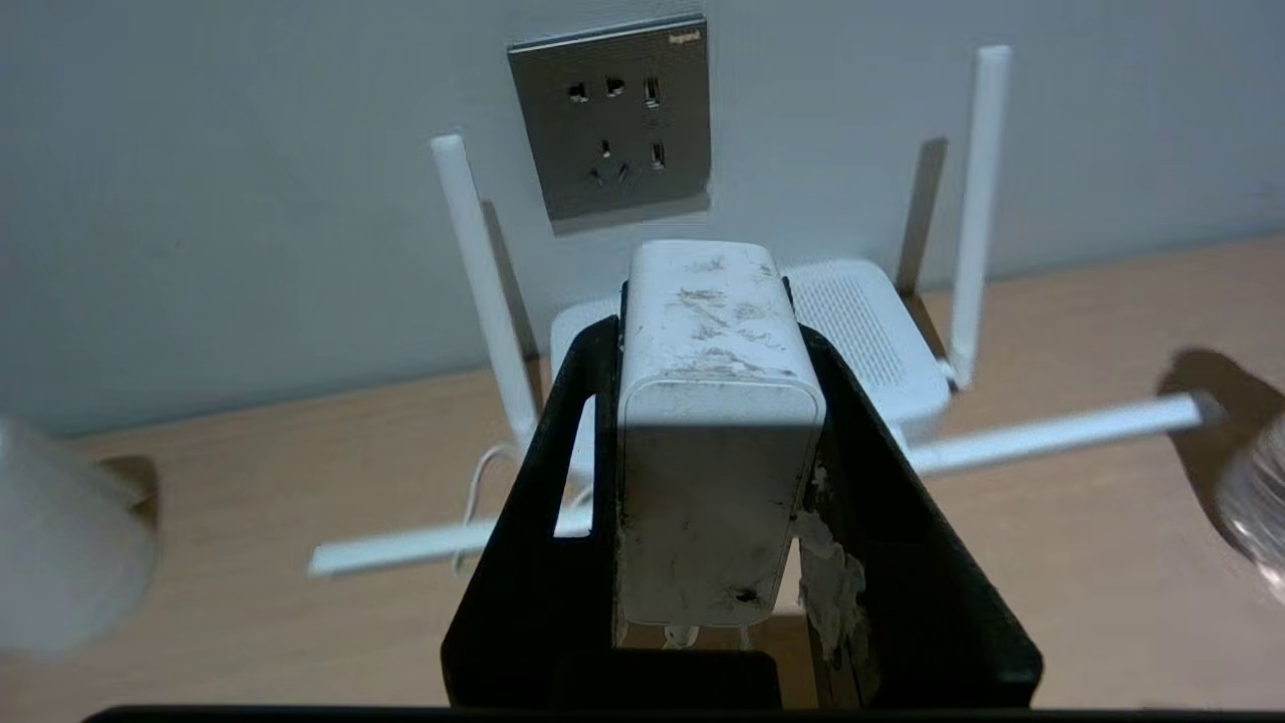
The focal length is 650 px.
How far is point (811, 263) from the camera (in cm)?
39.8
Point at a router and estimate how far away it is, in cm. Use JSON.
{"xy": [874, 332], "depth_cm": 36.4}
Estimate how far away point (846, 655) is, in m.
0.09
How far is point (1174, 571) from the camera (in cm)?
29.5
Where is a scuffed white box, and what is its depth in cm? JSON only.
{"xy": [715, 431], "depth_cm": 10.4}
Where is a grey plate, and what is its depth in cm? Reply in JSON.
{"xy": [609, 118], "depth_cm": 30.0}
